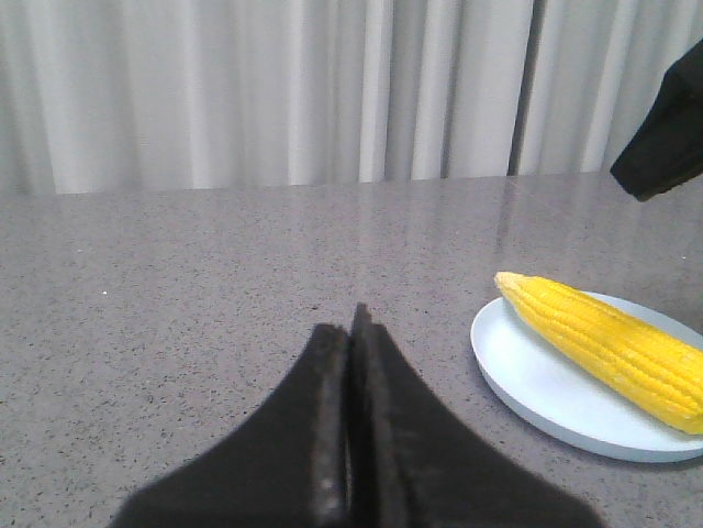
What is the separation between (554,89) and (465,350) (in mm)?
557

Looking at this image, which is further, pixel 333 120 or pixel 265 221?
pixel 333 120

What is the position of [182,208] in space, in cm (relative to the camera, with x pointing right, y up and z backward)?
(-21.3, 3.9, -68.0)

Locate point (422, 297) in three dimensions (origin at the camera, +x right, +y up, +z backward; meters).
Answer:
(0.064, -0.053, -0.492)

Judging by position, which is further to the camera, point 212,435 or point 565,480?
point 212,435

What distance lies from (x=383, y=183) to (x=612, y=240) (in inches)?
12.47

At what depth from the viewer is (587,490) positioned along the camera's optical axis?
30.4 centimetres

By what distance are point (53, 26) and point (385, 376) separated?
2.298 ft

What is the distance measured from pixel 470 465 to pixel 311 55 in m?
0.706

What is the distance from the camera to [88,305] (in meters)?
0.468

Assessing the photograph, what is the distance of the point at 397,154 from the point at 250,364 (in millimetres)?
491

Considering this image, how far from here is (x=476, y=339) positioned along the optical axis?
15.96 inches

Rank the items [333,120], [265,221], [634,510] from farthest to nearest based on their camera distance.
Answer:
1. [333,120]
2. [265,221]
3. [634,510]

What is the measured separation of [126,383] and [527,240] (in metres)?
0.439

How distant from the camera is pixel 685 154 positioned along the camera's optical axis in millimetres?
303

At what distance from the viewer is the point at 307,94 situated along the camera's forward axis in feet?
2.399

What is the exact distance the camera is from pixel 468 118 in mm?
818

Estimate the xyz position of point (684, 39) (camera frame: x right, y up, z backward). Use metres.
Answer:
(0.505, 0.304, -0.823)

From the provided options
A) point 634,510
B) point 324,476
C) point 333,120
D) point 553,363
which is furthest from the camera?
point 333,120

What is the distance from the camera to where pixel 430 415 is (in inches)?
3.24

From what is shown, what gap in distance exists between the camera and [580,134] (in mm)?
862

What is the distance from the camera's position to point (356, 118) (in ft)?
2.539
